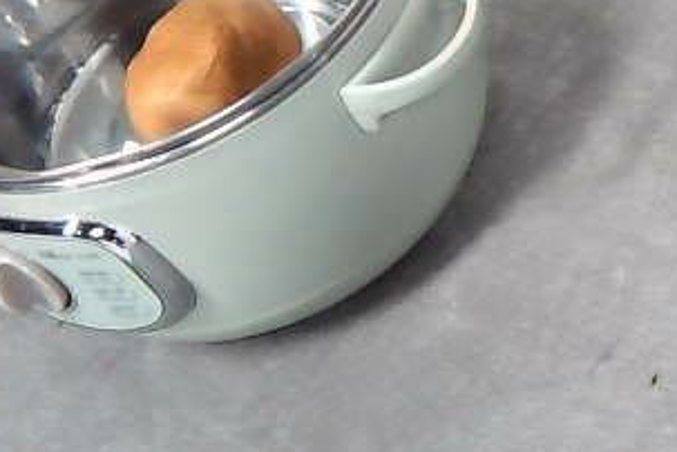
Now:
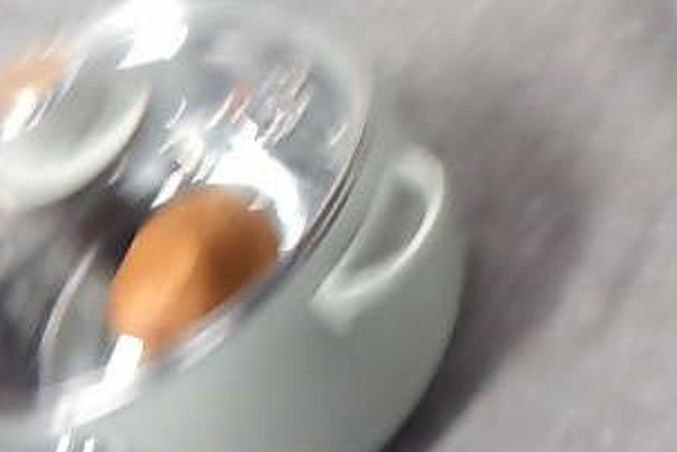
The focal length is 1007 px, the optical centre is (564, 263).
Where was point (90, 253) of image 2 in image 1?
[108, 38]
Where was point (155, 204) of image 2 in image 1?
out of view
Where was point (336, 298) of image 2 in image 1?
[367, 90]
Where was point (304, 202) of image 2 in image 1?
[329, 12]
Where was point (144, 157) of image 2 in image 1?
out of view
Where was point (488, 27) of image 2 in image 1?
out of view
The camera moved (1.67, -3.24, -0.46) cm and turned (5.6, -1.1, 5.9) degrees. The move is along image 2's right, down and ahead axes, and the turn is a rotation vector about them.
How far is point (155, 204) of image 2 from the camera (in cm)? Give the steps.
In image 1: out of view, so can't triangulate
Depth ≈ 55.6 cm
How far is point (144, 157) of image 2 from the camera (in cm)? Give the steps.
In image 1: out of view, so can't triangulate
Depth ≈ 54.2 cm
